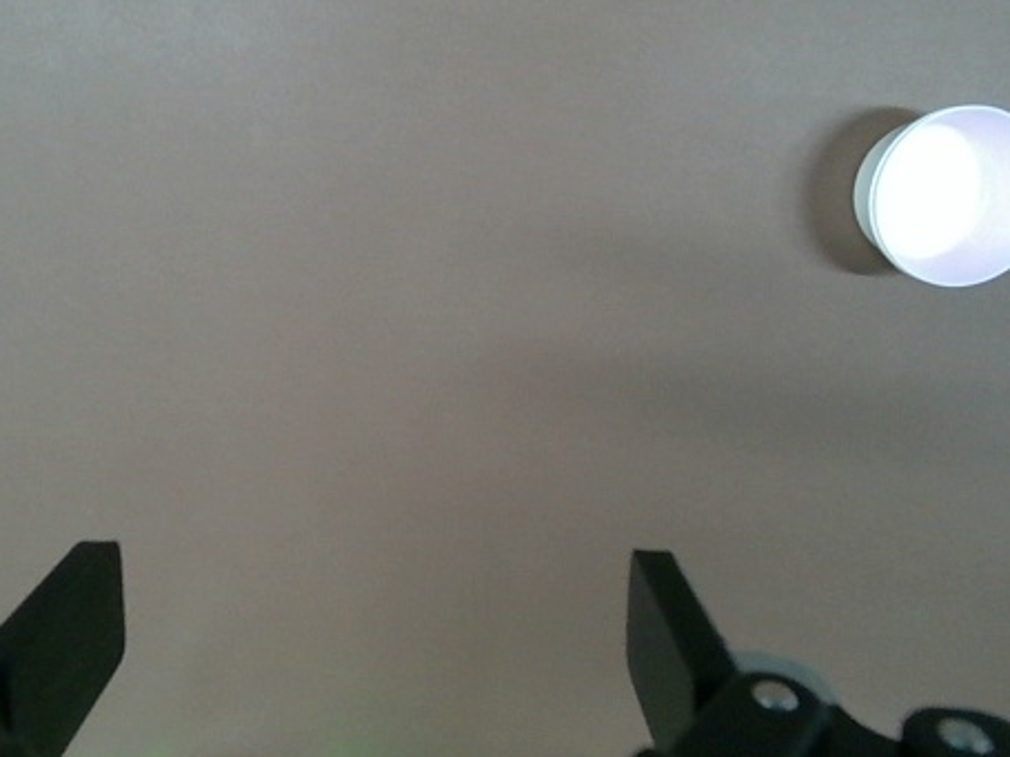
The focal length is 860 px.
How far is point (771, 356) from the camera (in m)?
0.63
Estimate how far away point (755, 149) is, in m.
0.60
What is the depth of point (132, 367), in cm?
61.9
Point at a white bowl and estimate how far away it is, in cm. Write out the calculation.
Position in the image: (953, 192)
Edge pixels: (919, 120), (997, 275)
Apparent size = sqrt((997 - 919)^2 + (275 - 120)^2) = 174 px
Physical size ≈ 11.8 cm
Depth = focal length * physical size / apparent size = 860 * 11.8 / 174 = 58.3 cm
